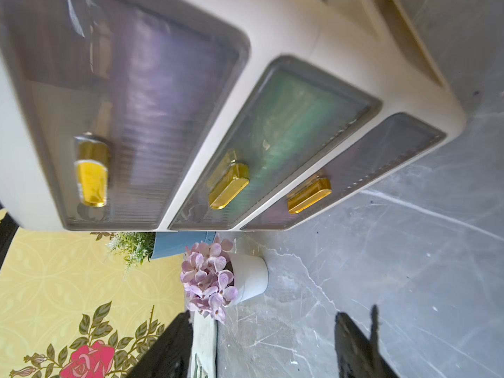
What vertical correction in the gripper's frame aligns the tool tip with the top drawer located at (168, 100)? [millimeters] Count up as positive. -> 76
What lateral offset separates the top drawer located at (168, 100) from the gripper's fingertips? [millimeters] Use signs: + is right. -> -36
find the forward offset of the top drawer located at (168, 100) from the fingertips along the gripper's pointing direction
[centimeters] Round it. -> 4
